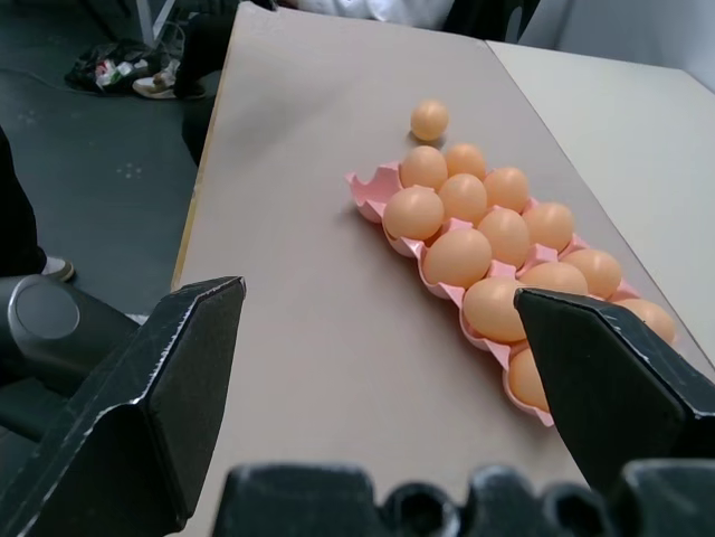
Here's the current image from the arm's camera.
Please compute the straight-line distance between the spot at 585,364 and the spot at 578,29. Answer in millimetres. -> ~1215 mm
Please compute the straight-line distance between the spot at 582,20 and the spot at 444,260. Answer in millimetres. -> ~1038 mm
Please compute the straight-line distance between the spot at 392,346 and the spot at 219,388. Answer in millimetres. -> ~208 mm
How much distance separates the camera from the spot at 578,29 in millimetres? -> Maybe 1031 mm.
